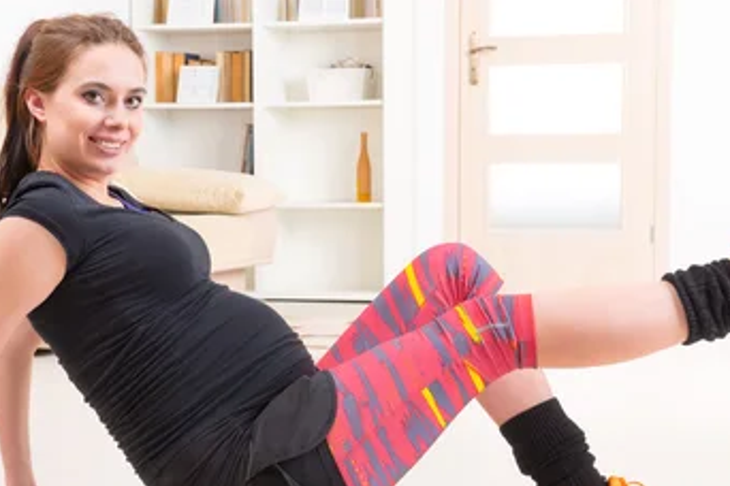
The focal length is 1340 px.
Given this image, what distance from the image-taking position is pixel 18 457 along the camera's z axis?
187cm

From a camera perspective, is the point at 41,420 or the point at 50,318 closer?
the point at 50,318

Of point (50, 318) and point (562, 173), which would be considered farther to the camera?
point (562, 173)

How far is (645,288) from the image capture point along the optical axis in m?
1.53

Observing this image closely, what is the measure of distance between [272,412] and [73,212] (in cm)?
33

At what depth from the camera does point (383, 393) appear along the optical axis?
5.13 feet

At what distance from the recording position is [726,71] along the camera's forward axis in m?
6.10

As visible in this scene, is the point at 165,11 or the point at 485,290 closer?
the point at 485,290

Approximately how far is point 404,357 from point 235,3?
497 cm

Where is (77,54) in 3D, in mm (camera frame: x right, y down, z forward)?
(-354, -233, 1642)

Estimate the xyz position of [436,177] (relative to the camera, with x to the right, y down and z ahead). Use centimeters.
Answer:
(34, -31, 635)

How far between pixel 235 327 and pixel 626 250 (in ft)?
15.7

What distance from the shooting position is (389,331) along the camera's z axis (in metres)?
1.76

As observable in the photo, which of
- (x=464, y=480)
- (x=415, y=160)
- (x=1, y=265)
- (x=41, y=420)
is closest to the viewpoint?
(x=1, y=265)

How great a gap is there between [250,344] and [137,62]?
0.39m

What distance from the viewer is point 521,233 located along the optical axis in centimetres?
631

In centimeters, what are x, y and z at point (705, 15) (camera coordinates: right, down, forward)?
(154, -103, 613)

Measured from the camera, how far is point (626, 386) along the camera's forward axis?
3.54 meters

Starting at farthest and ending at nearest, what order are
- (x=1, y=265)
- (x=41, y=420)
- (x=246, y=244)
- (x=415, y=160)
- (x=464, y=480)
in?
(x=415, y=160) → (x=246, y=244) → (x=41, y=420) → (x=464, y=480) → (x=1, y=265)

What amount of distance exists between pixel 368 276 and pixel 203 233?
6.93ft

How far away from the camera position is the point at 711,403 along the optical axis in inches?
128

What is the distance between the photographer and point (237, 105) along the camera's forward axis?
20.4 ft

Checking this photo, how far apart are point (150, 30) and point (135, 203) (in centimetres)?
482
